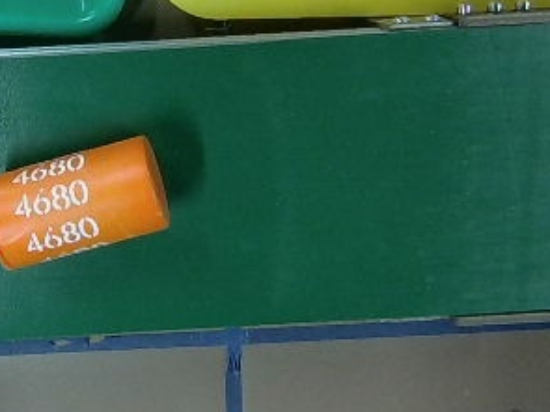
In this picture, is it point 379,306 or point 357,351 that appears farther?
point 357,351

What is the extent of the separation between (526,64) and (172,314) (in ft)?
0.712

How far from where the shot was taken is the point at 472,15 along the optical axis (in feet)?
1.411

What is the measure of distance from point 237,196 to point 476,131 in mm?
123

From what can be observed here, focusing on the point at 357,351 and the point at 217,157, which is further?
the point at 357,351

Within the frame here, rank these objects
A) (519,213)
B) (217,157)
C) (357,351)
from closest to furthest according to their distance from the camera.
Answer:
(217,157), (519,213), (357,351)

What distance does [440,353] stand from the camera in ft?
1.841

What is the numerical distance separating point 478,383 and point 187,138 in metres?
0.263

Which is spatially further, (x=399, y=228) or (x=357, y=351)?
(x=357, y=351)

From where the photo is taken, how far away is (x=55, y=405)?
1.786 feet

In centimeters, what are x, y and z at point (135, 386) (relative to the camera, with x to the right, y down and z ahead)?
(-8.7, 11.3, 54.6)

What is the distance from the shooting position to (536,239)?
1.525 feet

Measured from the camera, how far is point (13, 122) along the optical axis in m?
0.415

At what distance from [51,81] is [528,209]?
0.816 ft

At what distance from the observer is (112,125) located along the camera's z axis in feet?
1.380

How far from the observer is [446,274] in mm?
464

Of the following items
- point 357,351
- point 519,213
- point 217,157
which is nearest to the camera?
point 217,157

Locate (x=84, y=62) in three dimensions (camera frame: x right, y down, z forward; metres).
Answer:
(-0.092, -0.069, 0.409)

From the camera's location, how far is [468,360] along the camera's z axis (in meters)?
0.565

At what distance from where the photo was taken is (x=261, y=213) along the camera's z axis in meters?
0.443

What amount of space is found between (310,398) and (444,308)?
0.131 metres

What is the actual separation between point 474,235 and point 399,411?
161 millimetres

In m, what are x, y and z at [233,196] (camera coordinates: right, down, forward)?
(-0.021, -0.005, 0.439)
